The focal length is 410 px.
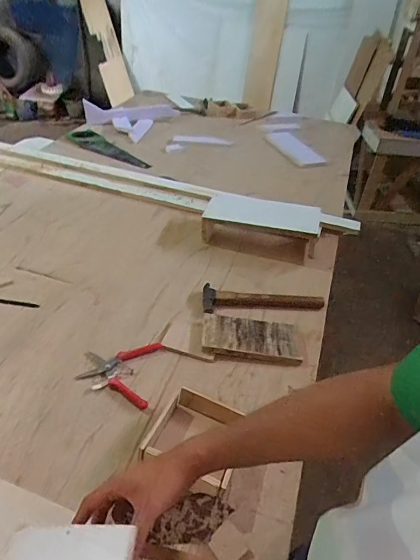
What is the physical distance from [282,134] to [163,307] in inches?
56.56

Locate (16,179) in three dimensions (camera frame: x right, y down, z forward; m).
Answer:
(-0.694, -0.361, 1.456)

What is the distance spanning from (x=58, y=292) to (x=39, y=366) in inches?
9.26

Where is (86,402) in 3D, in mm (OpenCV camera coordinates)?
(-240, 238, 786)

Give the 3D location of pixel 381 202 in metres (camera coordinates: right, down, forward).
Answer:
(1.134, -0.511, 2.675)

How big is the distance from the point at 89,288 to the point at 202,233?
1.184 ft

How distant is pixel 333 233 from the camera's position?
1278mm

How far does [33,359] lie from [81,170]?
2.847ft

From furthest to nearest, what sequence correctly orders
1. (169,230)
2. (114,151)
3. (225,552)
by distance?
1. (114,151)
2. (169,230)
3. (225,552)

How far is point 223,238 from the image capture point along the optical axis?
1.213 meters

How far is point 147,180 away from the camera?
1441mm

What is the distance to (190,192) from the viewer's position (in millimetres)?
1398

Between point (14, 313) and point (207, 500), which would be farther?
point (14, 313)

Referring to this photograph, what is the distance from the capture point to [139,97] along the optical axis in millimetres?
2248

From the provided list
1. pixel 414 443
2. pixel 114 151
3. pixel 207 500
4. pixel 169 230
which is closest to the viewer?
pixel 414 443

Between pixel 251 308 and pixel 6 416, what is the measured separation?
0.573 m

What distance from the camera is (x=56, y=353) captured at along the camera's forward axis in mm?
896

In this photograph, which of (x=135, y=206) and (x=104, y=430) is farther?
(x=135, y=206)

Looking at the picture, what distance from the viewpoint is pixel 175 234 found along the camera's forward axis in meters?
1.204

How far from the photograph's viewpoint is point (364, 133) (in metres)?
2.616

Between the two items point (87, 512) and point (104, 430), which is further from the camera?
point (104, 430)

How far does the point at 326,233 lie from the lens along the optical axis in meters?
1.272

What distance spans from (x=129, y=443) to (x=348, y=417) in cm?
44.2
